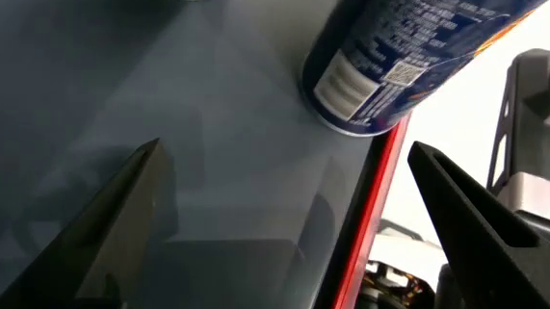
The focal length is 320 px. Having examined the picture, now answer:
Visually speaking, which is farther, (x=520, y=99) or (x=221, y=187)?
(x=520, y=99)

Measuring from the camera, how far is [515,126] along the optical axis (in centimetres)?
41.0

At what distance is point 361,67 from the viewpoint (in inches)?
5.27

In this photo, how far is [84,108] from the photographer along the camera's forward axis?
5.94 inches

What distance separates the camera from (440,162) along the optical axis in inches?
4.45

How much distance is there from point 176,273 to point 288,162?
0.073 m

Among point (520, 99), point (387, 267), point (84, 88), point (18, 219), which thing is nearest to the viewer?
point (18, 219)

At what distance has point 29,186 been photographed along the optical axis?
5.23 inches

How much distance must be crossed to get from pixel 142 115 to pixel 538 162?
17.65 inches

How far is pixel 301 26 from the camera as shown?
195 millimetres

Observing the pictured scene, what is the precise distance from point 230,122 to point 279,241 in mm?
64

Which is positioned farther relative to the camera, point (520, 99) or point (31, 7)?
point (520, 99)

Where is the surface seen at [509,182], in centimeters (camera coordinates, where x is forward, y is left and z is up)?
(38.0, -27.6, -3.3)

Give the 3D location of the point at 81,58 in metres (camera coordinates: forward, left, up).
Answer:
(0.161, 0.100, 0.050)

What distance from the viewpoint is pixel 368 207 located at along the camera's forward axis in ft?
0.529

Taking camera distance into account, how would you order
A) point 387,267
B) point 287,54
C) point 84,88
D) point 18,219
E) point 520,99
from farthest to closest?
point 387,267, point 520,99, point 287,54, point 84,88, point 18,219

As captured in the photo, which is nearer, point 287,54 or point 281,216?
point 281,216

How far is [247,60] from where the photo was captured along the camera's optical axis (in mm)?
179

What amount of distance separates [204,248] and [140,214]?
0.161 feet

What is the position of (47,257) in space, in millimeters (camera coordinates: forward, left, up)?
(69, 52, -23)

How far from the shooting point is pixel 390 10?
11.1 cm

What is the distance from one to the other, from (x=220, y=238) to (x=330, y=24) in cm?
10.8

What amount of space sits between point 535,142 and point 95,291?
0.490 metres
